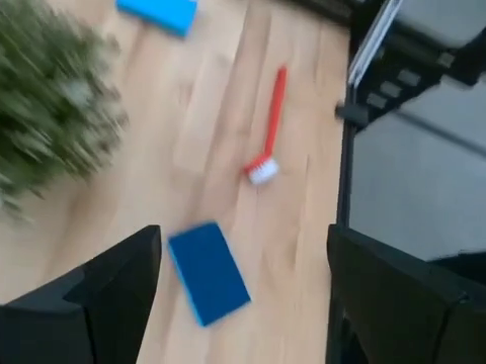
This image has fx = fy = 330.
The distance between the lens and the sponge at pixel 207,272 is 37 centimetres.
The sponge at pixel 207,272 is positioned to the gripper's left.
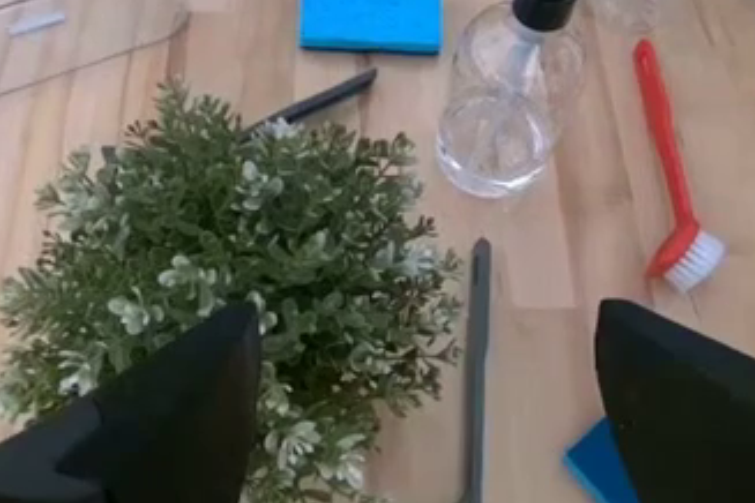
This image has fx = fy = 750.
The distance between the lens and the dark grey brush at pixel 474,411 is 43 centimetres.
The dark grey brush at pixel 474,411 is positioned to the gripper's right.
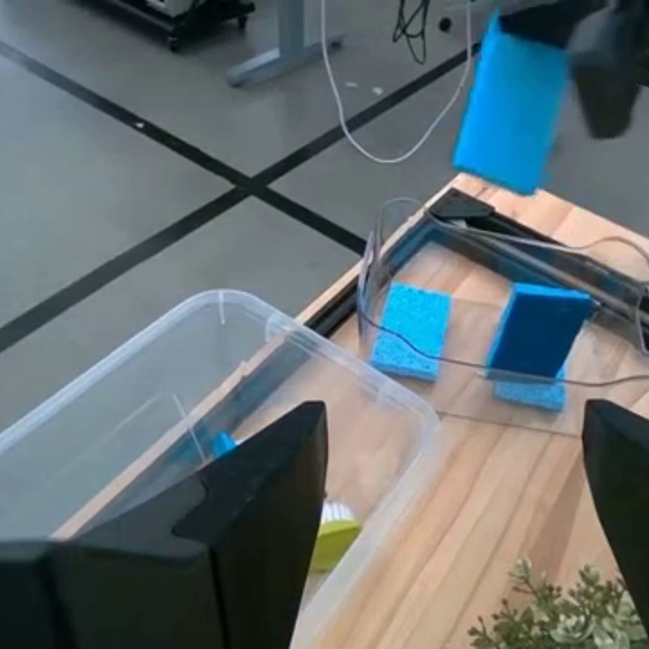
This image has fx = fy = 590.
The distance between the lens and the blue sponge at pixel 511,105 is 37 centimetres.
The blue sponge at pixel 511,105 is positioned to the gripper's right.
